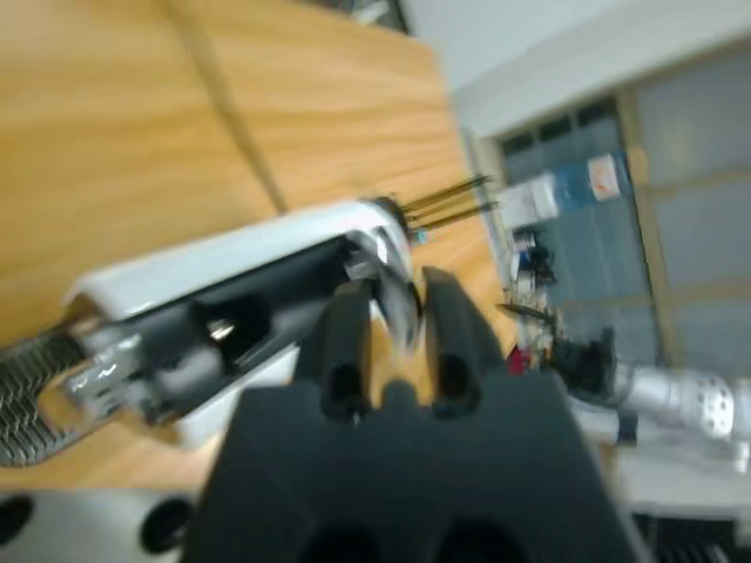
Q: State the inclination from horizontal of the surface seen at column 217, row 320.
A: 8°
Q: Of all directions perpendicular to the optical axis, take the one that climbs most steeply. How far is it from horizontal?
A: 49°
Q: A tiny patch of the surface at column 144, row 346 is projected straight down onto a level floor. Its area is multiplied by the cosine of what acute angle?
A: 31°
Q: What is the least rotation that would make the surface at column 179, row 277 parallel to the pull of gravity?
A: 62°
